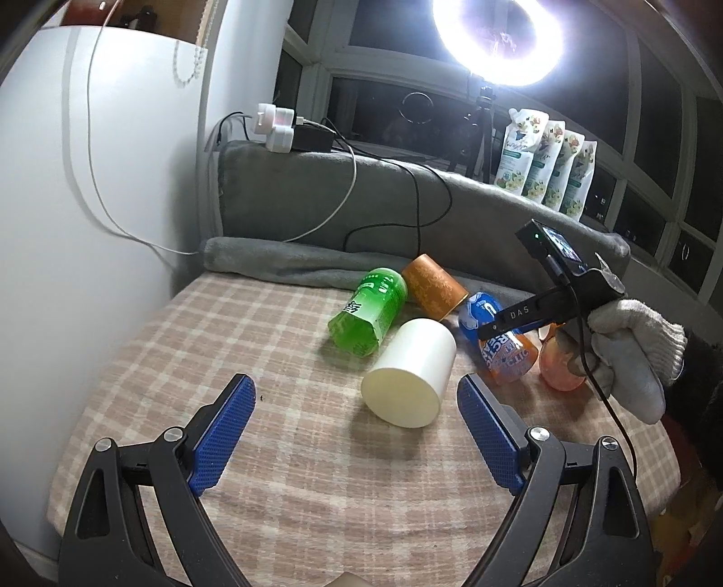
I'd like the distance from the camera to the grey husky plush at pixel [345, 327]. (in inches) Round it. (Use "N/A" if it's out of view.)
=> N/A
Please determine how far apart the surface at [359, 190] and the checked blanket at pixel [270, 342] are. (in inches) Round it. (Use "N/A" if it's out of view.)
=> 10
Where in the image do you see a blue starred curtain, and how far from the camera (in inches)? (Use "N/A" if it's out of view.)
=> N/A
